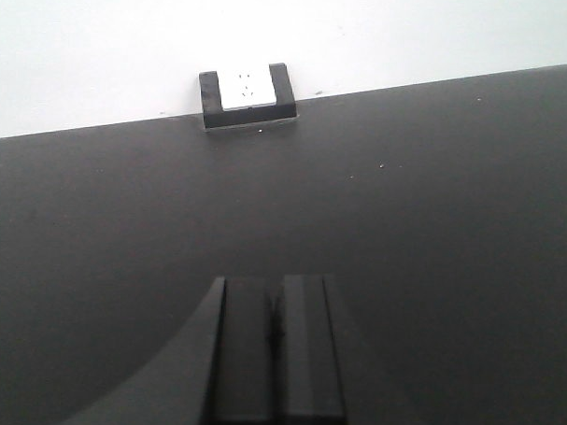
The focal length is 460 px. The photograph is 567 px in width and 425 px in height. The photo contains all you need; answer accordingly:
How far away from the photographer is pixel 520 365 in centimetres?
29.9

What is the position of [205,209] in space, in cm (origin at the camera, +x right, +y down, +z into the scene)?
(-8.5, -0.3, 50.2)

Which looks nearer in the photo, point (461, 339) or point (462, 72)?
point (461, 339)

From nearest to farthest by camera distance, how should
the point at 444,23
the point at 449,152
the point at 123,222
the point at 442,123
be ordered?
the point at 123,222 < the point at 449,152 < the point at 442,123 < the point at 444,23

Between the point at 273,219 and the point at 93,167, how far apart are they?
30.3 cm

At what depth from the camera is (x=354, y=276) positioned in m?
0.386

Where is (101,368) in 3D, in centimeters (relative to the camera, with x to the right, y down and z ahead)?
(-12.5, 10.7, 32.3)

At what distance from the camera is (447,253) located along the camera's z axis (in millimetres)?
403

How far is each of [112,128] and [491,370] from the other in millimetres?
664

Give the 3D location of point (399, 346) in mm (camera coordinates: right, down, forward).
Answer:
(78, 90, 320)

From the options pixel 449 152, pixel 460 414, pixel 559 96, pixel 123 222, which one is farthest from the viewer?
pixel 559 96

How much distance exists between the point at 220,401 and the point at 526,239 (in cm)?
40.5

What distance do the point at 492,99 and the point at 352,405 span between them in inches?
29.80

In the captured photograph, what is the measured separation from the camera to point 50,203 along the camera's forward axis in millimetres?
545

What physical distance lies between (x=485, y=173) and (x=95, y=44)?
0.602 metres

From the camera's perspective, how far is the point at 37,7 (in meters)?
0.680

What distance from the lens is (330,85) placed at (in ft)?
2.677

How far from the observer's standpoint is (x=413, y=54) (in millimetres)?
812

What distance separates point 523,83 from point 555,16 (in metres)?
0.151

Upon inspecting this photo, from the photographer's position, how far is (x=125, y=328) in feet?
1.163

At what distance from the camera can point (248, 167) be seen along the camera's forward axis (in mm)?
589

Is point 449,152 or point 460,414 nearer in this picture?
point 460,414

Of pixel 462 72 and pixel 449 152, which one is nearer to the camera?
pixel 449 152
